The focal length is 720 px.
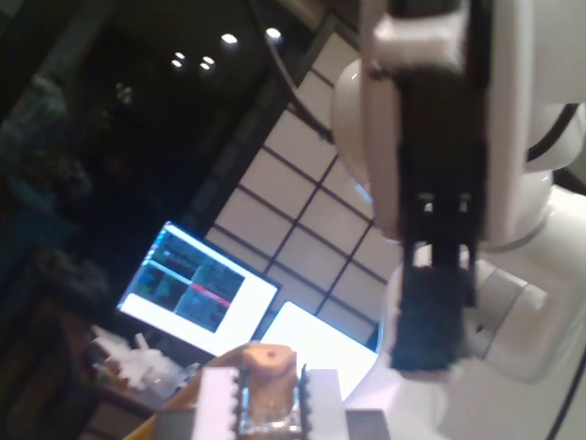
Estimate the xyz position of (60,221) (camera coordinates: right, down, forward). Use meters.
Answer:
(-0.772, 0.006, 2.401)

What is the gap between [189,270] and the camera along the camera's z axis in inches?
83.28

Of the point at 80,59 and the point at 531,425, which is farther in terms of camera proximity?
the point at 531,425

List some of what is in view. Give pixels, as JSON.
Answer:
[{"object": "clear plug", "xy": [265, 386]}]

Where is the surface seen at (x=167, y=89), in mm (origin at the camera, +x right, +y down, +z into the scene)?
(-447, -463, 2561)

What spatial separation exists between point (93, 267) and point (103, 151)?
1.303ft

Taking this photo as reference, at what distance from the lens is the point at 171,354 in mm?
2088

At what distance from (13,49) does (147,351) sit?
1.135 meters

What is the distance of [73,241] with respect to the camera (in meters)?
2.410

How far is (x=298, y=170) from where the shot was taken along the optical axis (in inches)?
98.94

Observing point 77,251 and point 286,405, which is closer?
point 286,405

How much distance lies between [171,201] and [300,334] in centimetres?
65.8

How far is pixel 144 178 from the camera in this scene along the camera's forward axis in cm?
251.1

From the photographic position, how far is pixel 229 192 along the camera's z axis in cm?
258.5

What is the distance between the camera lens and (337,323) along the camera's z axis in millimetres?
2534

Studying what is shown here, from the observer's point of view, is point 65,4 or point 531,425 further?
point 531,425

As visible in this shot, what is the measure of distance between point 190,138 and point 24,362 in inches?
36.57

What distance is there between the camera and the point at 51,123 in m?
2.418
